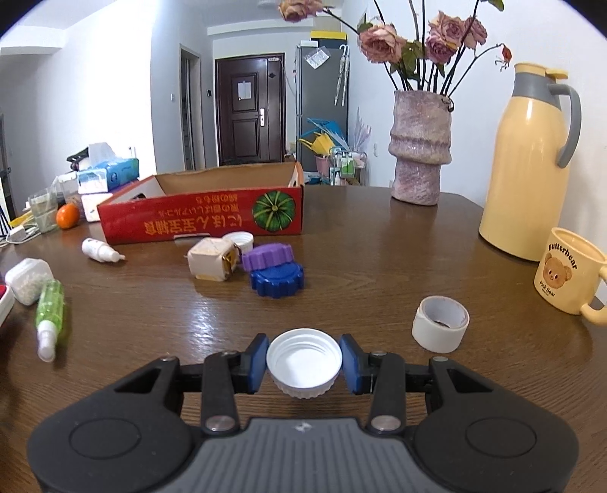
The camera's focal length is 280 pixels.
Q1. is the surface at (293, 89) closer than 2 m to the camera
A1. no

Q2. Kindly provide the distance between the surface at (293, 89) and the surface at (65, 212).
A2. approx. 4.44 m

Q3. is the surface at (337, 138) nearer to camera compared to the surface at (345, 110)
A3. yes

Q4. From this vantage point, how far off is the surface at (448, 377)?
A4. approx. 0.07 m

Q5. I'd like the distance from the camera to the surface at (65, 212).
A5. approx. 0.46 m

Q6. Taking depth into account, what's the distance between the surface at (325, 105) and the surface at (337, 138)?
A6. approx. 0.76 m

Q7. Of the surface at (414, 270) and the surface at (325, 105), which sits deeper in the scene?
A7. the surface at (325, 105)

